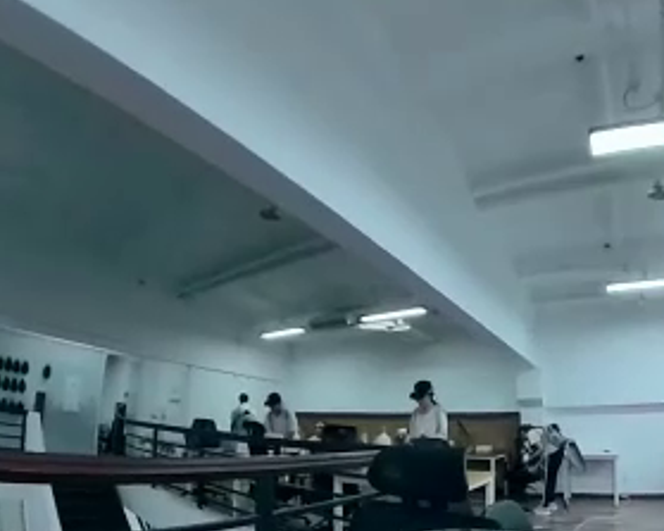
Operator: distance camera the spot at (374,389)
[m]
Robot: The spot at (374,389) sits about 5.438 metres away.
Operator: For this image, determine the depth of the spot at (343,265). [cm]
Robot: About 476.0 centimetres from the camera.
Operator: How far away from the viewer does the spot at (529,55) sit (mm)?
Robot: About 2151 millimetres from the camera.
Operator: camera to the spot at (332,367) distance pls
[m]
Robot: Depth: 5.856 metres.
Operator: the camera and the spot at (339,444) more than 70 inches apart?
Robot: Yes
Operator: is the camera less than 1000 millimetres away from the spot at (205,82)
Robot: No
